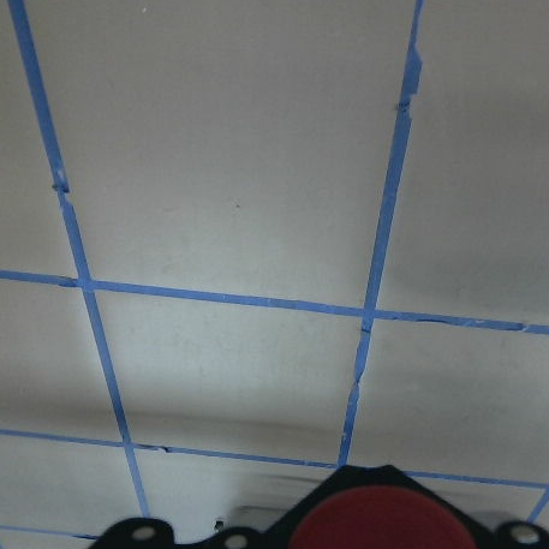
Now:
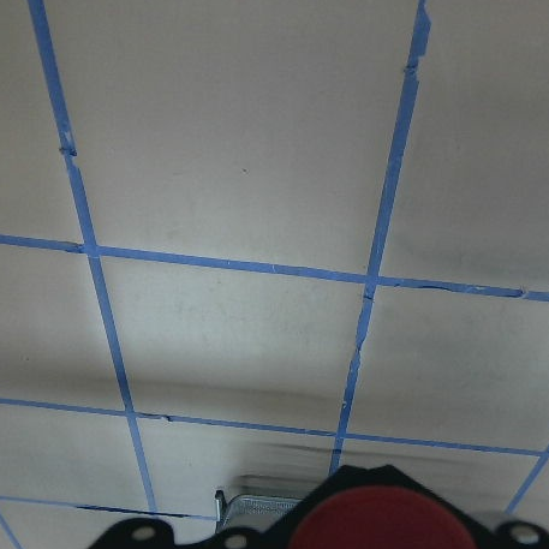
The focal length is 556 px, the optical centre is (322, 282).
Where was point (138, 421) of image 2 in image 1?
[136, 452]
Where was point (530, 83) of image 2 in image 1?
[525, 119]
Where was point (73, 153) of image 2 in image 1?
[66, 190]
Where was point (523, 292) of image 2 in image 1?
[523, 326]
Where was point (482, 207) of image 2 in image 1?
[479, 241]
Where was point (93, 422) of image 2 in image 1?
[90, 453]
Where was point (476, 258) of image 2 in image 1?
[474, 292]
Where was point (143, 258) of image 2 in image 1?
[138, 293]
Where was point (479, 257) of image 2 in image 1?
[478, 291]
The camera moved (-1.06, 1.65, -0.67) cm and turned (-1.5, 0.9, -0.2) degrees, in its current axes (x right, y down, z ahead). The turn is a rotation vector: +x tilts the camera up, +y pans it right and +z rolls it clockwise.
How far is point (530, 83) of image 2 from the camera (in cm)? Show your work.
Match in image 1: (525, 119)
Lens distortion: small
With the camera's turn undone = (525, 119) rotated by (1.5, -0.9, 0.2) degrees = (517, 105)
Disparity in y = 105 − 83 = 22 px
Pixels from centre = 105 − 282 = -177 px
Depth = (focal length × move down − pixels from centre × move ahead) ÷ disparity = (556 × 1.65 − (-177) × (-0.67)) ÷ 22 = (917.4 − 118.59) ÷ 22 = 798.81 ÷ 22 = 36.3 cm
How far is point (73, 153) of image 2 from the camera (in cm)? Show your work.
Match in image 1: (66, 190)
Lens distortion: small
With the camera's turn undone = (66, 190) rotated by (1.5, -0.9, 0.2) degrees = (54, 173)
Disparity in y = 173 − 153 = 20 px
Pixels from centre = 173 − 282 = -109 px
Depth = (focal length × move down − pixels from centre × move ahead) ÷ disparity = (556 × 1.65 − (-109) × (-0.67)) ÷ 20 = (917.4 − 73.03) ÷ 20 = 844.37 ÷ 20 = 42.2 cm
